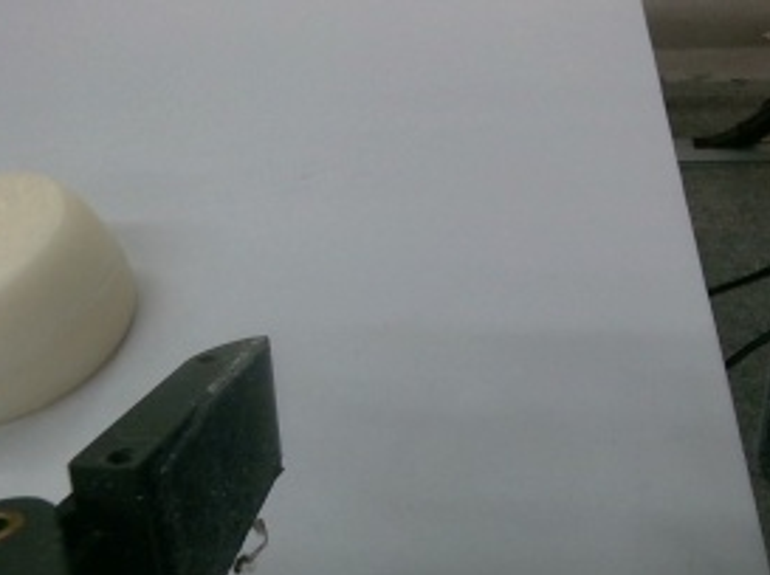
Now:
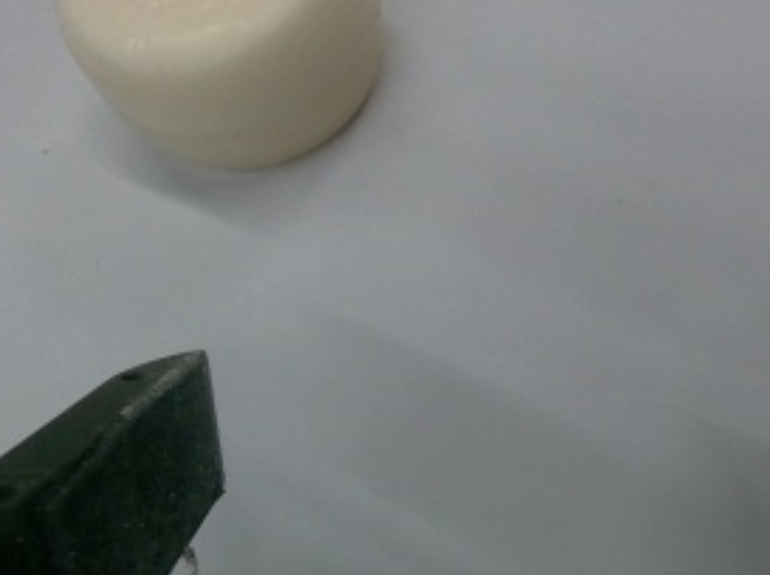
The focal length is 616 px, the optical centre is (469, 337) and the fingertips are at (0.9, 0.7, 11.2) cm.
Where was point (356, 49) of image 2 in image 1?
[100, 288]
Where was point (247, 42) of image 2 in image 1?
out of view
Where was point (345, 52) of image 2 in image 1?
[87, 293]
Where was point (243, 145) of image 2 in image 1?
[0, 392]
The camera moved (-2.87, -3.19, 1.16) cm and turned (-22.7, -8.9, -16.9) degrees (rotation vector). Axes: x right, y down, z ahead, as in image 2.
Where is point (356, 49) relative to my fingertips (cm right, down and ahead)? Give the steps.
In image 1: (100, 288)
Lens distortion: small
Without the rotation = (100, 288) rotated by (22.7, 8.9, 16.9) degrees = (244, -67)
Parallax in y = -67 − 49 = -116 px
Pixels from centre = -67 − 337 = -404 px
Depth = (focal length × move down − pixels from centre × move ahead) / parallax = (616 × (-3.19) − (-404) × 1.16) / (-116) = (-1965.04 − (-468.64)) / (-116) = -1496.4 / (-116) = 12.9 cm
Right of the camera = (x − centre x) × depth / focal length = (356 − 469) × 12.9 / 616 = -2.4 cm
Down from the camera = (y − centre y) × depth / focal length = (49 − 337) × 12.9 / 616 = -6.0 cm
Offset = (right, down, depth) − fingertips = (-2.4, -6.0, 12.9) − (0.9, 0.7, 11.2) = (-3.3, -6.7, 1.7) cm
Between the fingers? no
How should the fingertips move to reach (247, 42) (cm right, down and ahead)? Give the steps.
In image 1: out of view, so can't triangulate
Depth ≈ 11.5 cm
Right of the camera = (x − centre x) × depth / focal length = (247 − 469) × 11.5 / 616 = -4.1 cm
Down from the camera = (y − centre y) × depth / focal length = (42 − 337) × 11.5 / 616 = -5.5 cm
Offset = (right, down, depth) − fingertips = (-4.1, -5.5, 11.5) − (0.9, 0.7, 11.2) = (-5.0, -6.2, 0.3) cm
Between the fingers? no
